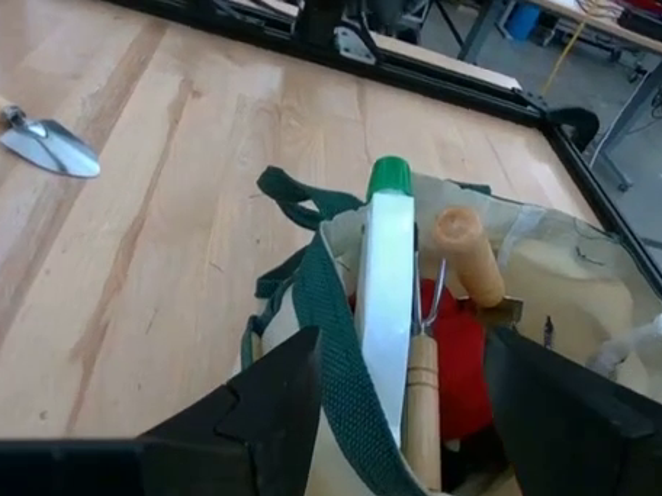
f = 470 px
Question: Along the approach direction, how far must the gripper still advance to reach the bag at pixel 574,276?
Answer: About 0.106 metres

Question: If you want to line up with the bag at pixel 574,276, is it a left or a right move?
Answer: Right

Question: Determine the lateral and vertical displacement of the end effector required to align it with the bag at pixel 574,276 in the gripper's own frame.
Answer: 0.092 metres right, 0.026 metres down

